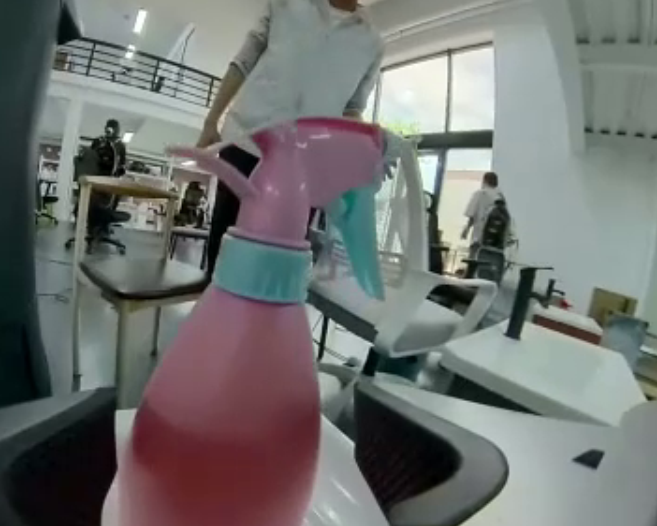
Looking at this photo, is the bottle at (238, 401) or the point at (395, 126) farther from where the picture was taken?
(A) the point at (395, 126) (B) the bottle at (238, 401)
(A) the point at (395, 126)
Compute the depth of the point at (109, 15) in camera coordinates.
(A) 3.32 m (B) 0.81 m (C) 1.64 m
(A) 3.32 m
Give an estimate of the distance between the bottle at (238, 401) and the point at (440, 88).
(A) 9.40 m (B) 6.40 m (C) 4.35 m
(B) 6.40 m
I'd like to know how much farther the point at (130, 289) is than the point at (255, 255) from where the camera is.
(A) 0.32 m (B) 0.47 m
(B) 0.47 m
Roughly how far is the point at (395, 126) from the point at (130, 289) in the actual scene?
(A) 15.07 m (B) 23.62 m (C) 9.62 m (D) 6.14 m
(D) 6.14 m
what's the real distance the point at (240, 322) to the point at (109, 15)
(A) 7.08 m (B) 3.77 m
(A) 7.08 m
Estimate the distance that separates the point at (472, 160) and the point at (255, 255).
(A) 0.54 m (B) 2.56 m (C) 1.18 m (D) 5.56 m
(D) 5.56 m
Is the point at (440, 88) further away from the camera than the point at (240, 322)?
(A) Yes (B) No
(A) Yes
